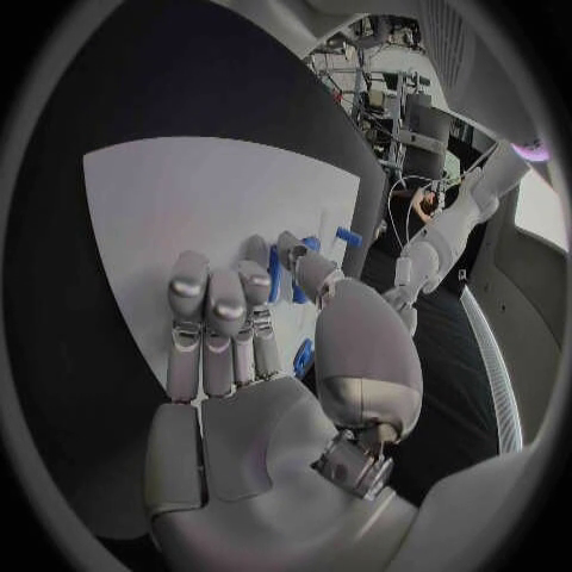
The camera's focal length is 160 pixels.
Pick the nearer of the surface at (x=199, y=216) and the surface at (x=299, y=204).
The surface at (x=199, y=216) is closer.

Which is the more faraway one, the surface at (x=173, y=211) or the surface at (x=365, y=123)?
the surface at (x=365, y=123)

How far away from the viewer does the surface at (x=155, y=222) sit? Use millimeters.
71 millimeters.

Based on this photo, what's the distance between the surface at (x=167, y=253) and the surface at (x=261, y=244)? Use millimeters.
I get 80 millimeters.

Who's closer to the camera, the surface at (x=261, y=244) or the surface at (x=167, y=253)?
The surface at (x=167, y=253) is the nearer one.

In three-dimensional space, how far apart are the surface at (x=199, y=216) and the surface at (x=173, y=211)? Use millimeters.
My estimate is 17 millimeters.

